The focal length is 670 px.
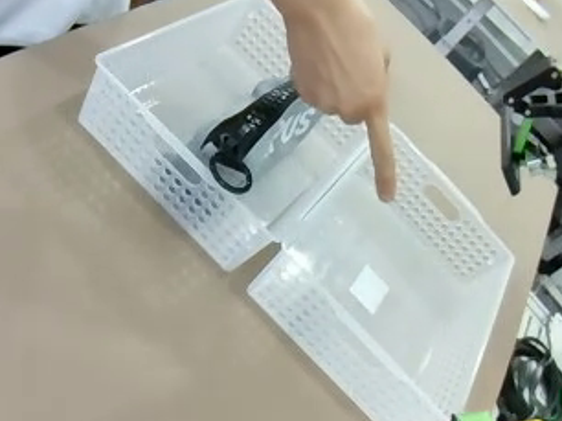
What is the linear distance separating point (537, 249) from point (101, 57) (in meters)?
0.719

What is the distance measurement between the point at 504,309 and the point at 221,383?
0.453m

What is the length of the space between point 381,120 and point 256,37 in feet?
0.997

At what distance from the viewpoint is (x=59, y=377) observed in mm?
428

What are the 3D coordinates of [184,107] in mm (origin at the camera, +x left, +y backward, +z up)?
(96, -662, 104)

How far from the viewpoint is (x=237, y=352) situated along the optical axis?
1.749 ft

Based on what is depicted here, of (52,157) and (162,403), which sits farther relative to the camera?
(52,157)

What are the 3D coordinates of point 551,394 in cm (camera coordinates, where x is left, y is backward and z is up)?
(-44.2, -98.5, -28.4)

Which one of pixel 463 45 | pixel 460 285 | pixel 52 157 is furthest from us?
pixel 463 45

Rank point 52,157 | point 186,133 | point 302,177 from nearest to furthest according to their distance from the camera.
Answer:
point 52,157
point 186,133
point 302,177

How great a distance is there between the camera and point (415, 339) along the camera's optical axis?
2.211 feet

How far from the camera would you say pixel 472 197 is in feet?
3.046

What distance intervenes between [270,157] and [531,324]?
68.1 cm

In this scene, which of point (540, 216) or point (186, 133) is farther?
point (540, 216)

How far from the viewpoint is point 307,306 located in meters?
0.540

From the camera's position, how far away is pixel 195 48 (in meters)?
0.690

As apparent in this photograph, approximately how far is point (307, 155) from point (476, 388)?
1.041ft

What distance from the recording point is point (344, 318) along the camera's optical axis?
1.713 feet

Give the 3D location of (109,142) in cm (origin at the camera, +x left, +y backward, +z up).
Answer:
(14.7, -56.2, 6.0)

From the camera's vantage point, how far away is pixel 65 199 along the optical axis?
0.516 metres

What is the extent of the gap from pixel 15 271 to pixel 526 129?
0.452 metres

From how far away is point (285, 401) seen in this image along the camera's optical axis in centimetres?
53.1
